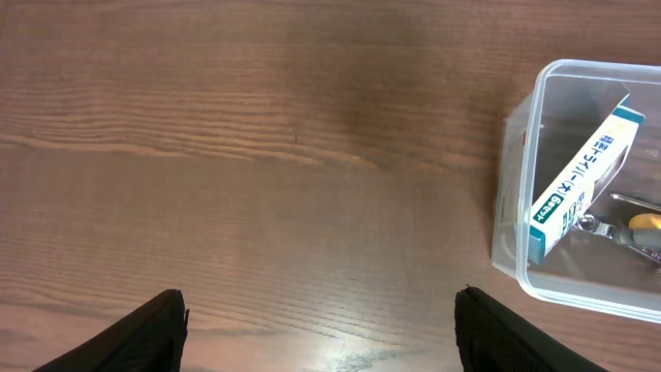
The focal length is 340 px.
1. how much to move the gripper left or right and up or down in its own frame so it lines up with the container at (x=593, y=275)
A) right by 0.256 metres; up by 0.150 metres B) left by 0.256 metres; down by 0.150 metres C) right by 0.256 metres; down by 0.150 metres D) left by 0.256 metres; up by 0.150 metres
C) right by 0.256 metres; down by 0.150 metres
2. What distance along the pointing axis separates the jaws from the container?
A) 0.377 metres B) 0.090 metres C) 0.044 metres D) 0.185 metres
D) 0.185 metres
